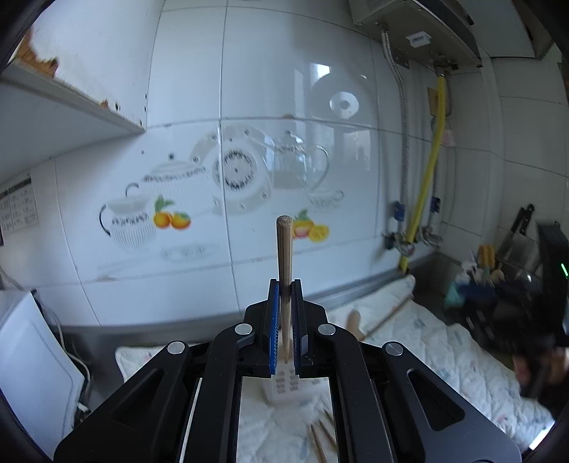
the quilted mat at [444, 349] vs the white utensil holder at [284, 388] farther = the quilted mat
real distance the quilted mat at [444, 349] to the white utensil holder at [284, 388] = 38.7 centimetres
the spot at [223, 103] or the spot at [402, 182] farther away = the spot at [402, 182]
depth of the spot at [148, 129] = 27.0 centimetres
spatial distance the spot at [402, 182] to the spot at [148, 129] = 51.1 centimetres
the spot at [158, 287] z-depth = 34.7 centimetres
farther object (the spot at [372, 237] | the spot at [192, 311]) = the spot at [372, 237]
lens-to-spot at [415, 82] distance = 42.1 centimetres
